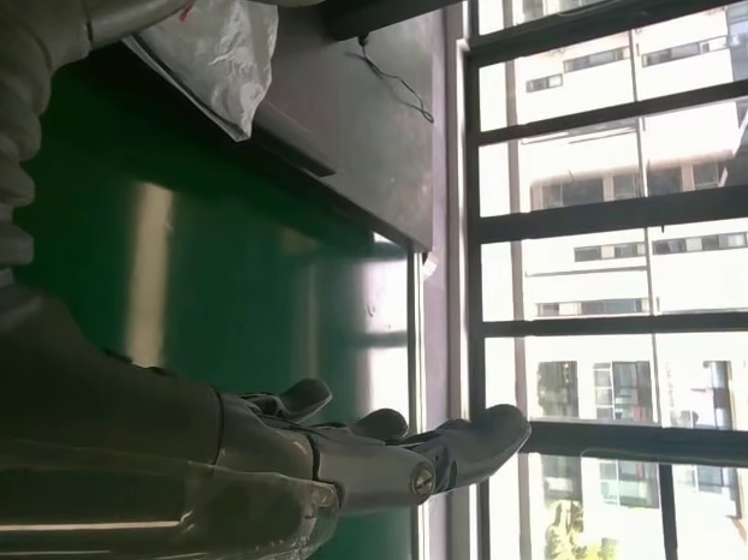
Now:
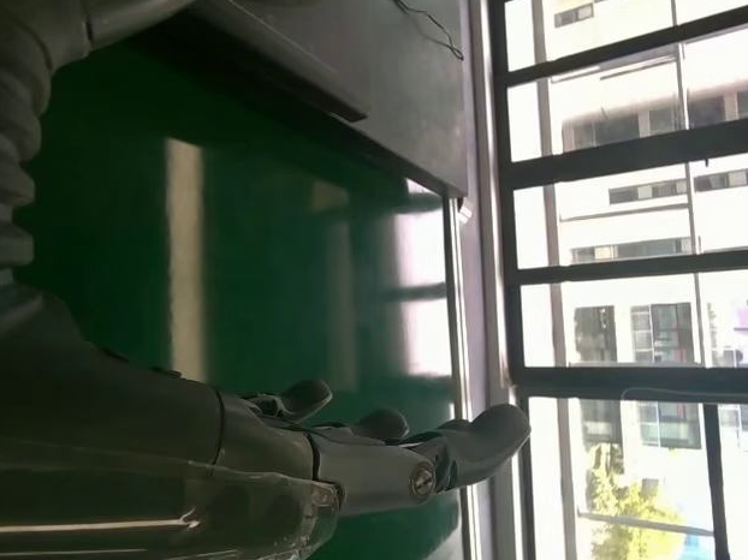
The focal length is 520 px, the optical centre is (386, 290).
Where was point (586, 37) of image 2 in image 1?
[554, 105]
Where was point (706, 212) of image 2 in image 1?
[664, 274]
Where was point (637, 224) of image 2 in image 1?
[599, 282]
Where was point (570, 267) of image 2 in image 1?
[534, 322]
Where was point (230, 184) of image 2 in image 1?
[198, 227]
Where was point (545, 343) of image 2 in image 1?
[508, 396]
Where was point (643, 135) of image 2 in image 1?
[607, 199]
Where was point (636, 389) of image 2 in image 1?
[596, 447]
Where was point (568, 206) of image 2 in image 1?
[534, 262]
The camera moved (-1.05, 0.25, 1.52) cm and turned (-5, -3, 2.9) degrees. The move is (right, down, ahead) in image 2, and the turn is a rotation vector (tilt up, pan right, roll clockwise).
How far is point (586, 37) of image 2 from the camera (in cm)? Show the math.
Same point in image 1: (554, 105)
Lens distortion: small
With the camera's turn undone = (554, 105) rotated by (5, 3, -2.9) degrees = (580, 38)
Disparity in x = 580 − 586 = -6 px, too small to triangulate
Estimated depth ≈ 175.5 cm
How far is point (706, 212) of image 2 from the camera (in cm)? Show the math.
Same point in image 1: (664, 274)
Lens distortion: small
With the camera's turn undone = (664, 274) rotated by (5, 3, -2.9) degrees = (700, 212)
Disparity in x = 700 − 706 = -6 px, too small to triangulate
Estimated depth ≈ 156.8 cm
